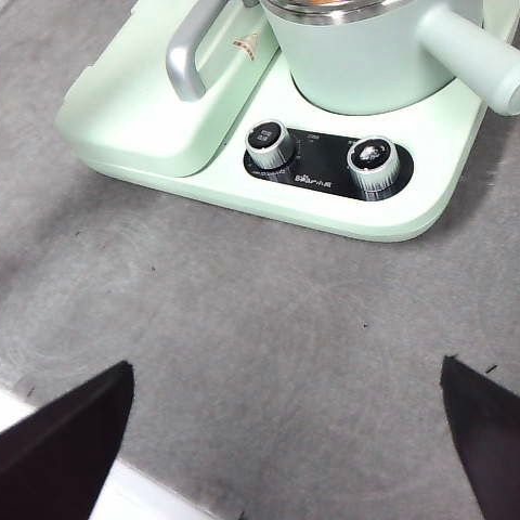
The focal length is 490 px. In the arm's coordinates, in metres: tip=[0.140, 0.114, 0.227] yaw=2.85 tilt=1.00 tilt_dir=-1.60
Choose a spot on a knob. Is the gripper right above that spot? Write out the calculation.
Knob: at (270, 143)
Spot straight below the gripper: (421, 493)
Offset right in the picture ≈ -0.063 m
Offset up in the picture ≈ 0.225 m
Picture right, in the arm's axes = (cos(yaw), sin(yaw)) = (cos(2.85), sin(2.85)) = (-0.958, 0.287)
Picture up, in the arm's axes = (-sin(yaw), cos(yaw)) = (-0.287, -0.958)
Move = offset right * picture right + offset up * picture up = -0.063 * (-0.958, 0.287) + 0.225 * (-0.287, -0.958) = (-0.004, -0.234) m
New position = tip + move = (0.140, 0.114) + (-0.004, -0.234) = (0.136, -0.120) m
Distance to move = sqrt((-0.004)^2 + (-0.234)^2) = 0.234 m
Lined up (within 0.02 m)? 0.234 >= 0.02, so no
